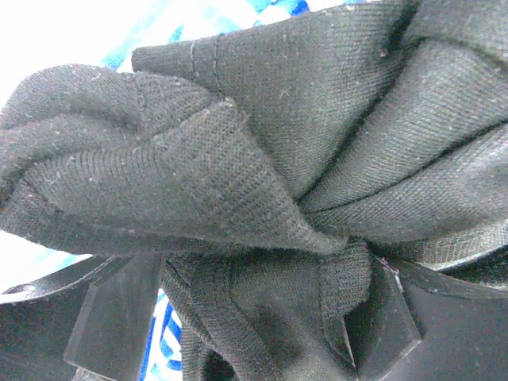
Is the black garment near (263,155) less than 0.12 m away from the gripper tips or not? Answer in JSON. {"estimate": true}
